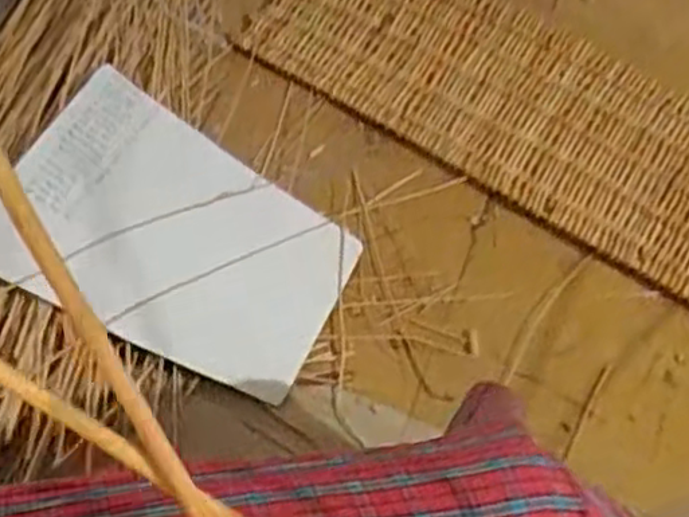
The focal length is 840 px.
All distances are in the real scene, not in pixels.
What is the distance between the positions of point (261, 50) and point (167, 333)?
377 mm

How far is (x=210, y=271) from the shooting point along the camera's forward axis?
84.6 centimetres

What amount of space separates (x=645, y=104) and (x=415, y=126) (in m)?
0.261

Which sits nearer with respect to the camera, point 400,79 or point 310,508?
point 310,508

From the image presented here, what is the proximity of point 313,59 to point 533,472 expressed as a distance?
66.3 centimetres

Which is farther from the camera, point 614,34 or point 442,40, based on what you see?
point 614,34

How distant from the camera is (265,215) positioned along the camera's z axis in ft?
2.897

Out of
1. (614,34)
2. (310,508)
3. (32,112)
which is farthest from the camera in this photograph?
(614,34)

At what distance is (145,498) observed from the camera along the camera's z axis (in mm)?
425

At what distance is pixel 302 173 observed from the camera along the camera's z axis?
949 millimetres

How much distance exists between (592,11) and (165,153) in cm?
60.9

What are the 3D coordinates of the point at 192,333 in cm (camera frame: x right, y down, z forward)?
(-14.9, 7.4, 81.6)

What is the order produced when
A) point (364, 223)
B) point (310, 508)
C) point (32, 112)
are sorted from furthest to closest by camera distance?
point (364, 223) > point (32, 112) > point (310, 508)

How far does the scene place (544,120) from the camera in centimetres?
97.3

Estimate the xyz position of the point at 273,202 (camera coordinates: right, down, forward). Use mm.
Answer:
(-76, -60, 893)

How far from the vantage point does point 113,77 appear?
86.1cm

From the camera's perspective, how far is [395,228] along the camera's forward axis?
932 mm

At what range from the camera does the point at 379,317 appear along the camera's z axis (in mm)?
881

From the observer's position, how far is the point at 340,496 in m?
0.435

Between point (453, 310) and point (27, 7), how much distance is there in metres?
0.580

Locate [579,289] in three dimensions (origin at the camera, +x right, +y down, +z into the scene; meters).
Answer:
(0.244, 0.032, 0.914)

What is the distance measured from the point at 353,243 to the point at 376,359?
12.7 cm

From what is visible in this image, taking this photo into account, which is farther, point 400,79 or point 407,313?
point 400,79
